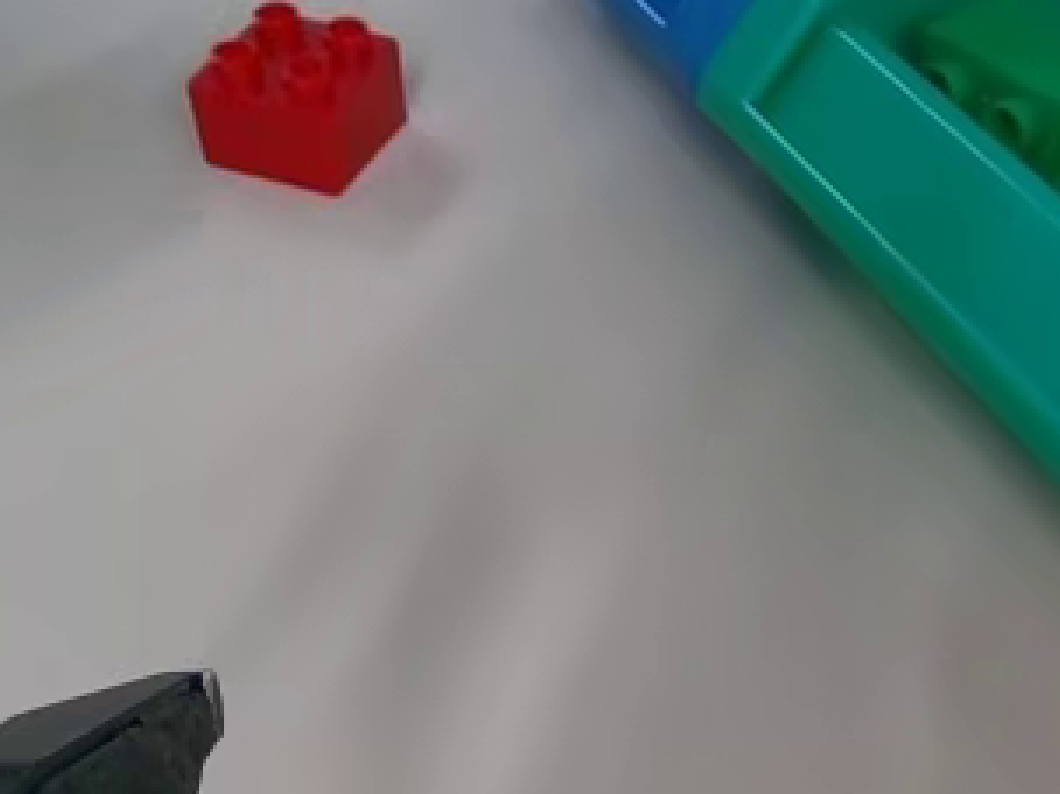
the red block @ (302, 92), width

~4.1 centimetres

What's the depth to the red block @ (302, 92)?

~25.9 centimetres

